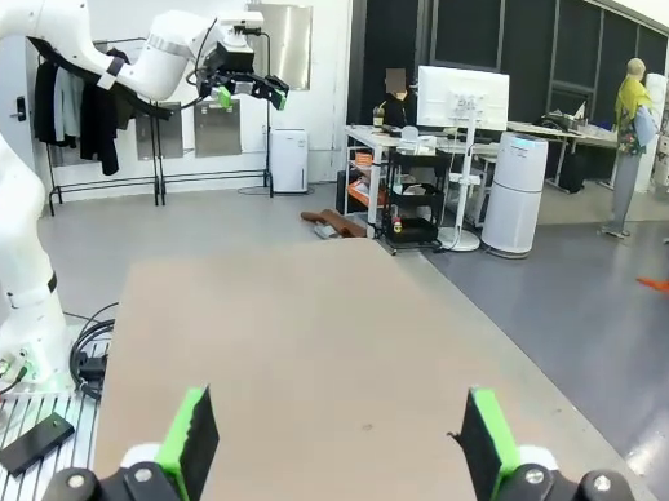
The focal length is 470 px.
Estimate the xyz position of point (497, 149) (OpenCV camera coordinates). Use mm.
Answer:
(1178, -734, 3133)

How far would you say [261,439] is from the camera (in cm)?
53.6

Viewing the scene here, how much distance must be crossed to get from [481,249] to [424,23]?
8.200ft

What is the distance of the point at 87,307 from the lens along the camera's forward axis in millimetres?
2285

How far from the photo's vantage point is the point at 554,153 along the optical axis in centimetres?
496.7

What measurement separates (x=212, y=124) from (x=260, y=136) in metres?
0.462

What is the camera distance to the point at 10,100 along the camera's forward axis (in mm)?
2941

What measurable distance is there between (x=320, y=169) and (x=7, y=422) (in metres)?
4.072

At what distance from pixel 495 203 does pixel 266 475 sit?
304.2cm

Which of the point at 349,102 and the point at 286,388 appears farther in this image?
the point at 349,102

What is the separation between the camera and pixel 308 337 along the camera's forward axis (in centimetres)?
74.8

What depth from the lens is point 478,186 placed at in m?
3.485

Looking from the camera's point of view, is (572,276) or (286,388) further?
(572,276)

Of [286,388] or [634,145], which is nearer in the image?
[286,388]

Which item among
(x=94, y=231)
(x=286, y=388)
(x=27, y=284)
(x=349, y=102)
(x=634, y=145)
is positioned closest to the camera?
(x=286, y=388)

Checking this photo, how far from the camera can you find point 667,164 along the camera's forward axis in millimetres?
5485

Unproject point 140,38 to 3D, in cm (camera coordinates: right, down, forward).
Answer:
(-163.2, -183.0, 340.2)

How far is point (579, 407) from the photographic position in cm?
178.7

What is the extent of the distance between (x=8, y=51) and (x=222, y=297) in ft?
11.494

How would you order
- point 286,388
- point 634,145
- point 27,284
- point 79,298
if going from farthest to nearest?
1. point 634,145
2. point 79,298
3. point 27,284
4. point 286,388

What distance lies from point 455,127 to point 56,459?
308.8 cm

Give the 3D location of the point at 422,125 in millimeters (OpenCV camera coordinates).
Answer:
(624, -875, 3123)

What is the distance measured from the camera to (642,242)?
374.6 centimetres
